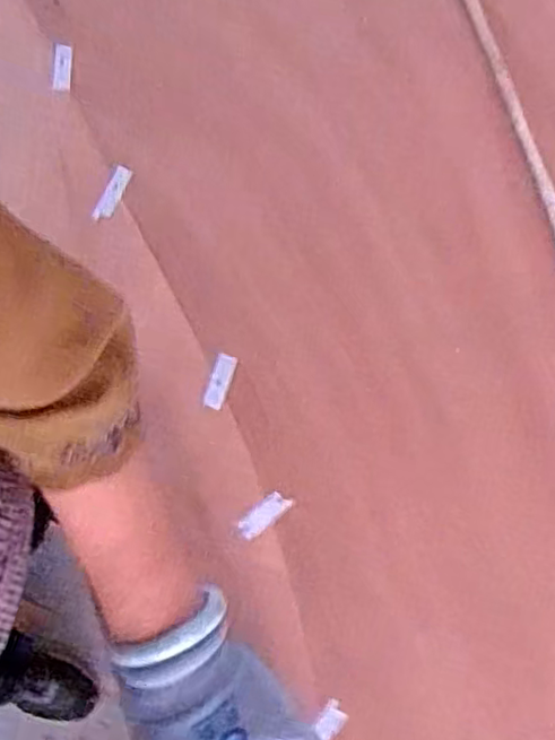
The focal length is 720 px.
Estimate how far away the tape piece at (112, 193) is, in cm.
57.5
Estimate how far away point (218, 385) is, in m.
0.526
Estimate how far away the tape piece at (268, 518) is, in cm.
50.6
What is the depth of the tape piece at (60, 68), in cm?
60.3
